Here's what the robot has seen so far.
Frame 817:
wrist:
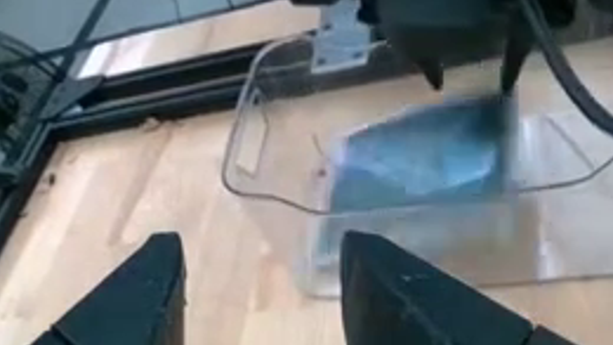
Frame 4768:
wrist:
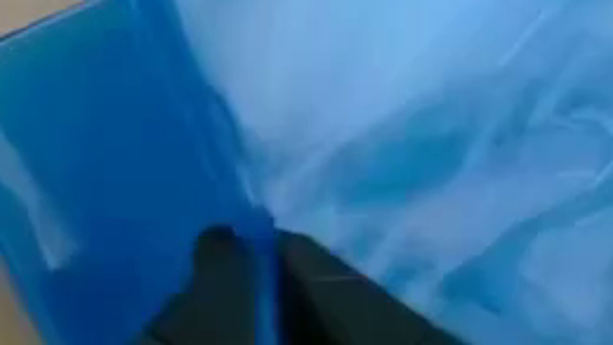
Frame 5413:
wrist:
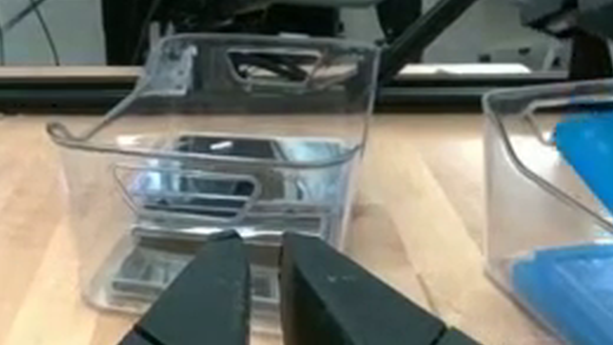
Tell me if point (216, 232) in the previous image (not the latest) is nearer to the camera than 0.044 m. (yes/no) No.
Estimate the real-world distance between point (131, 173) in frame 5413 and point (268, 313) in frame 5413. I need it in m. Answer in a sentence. It comes to 0.113 m.
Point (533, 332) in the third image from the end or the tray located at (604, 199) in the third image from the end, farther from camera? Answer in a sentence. The tray located at (604, 199) in the third image from the end is further.
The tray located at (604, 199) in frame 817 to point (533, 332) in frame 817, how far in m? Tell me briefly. Looks like 0.370 m.
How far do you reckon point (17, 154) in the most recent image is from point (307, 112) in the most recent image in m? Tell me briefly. Approximately 0.267 m.
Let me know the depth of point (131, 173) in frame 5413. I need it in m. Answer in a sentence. It's about 0.402 m away.
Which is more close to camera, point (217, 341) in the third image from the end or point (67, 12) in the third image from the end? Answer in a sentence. That's point (217, 341) in the third image from the end.
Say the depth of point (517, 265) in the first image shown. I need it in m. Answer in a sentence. That's 0.471 m.
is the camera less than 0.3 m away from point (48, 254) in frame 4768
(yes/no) Yes.
